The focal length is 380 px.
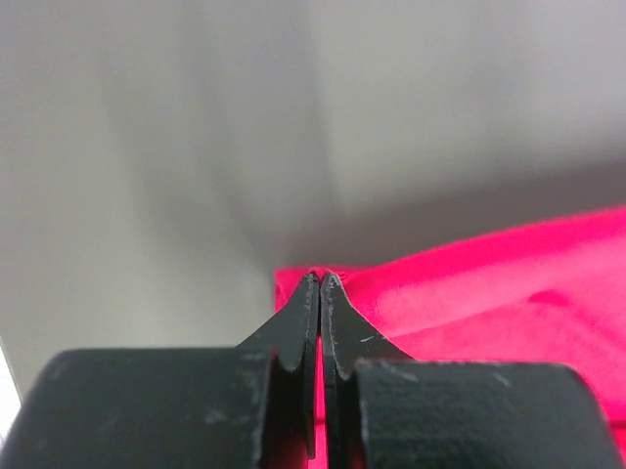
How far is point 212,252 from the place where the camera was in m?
0.211

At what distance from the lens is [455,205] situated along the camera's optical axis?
0.208 meters

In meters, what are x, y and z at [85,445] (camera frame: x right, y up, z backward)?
(-0.018, -0.017, -0.030)

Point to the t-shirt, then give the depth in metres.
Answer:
(489, 293), 0.174 metres

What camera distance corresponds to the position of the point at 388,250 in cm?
21.2

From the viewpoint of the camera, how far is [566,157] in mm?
204

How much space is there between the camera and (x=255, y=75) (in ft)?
0.633

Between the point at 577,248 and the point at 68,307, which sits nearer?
the point at 577,248

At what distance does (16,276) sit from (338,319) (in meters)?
0.208

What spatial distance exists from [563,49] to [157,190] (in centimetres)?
22.3

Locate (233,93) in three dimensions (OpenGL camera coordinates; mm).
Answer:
(-43, 72, -194)

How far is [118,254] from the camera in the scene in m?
0.210

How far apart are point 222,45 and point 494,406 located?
7.97 inches

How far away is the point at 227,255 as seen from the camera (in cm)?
21.1

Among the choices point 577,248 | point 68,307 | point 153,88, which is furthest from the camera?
point 68,307

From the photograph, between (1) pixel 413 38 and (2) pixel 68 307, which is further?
(2) pixel 68 307

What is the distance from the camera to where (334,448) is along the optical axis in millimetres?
69

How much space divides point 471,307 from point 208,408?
0.167m
